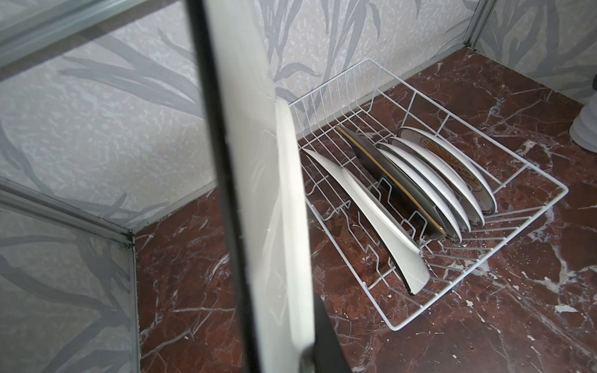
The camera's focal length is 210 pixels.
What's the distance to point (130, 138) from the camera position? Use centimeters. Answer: about 43.5 cm
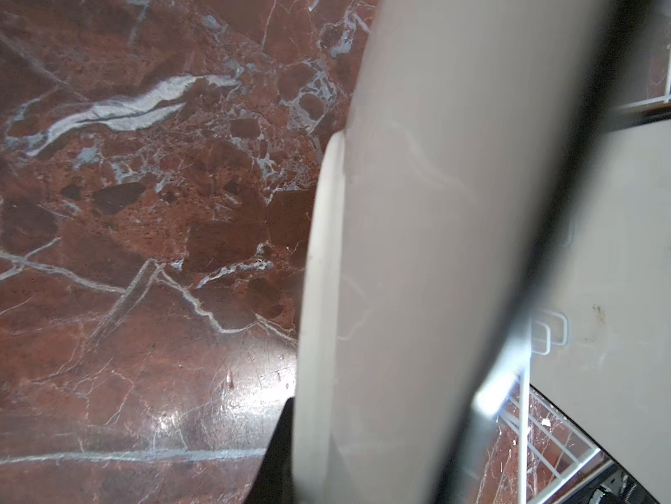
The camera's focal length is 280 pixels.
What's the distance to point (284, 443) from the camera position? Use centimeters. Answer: about 6.8 cm
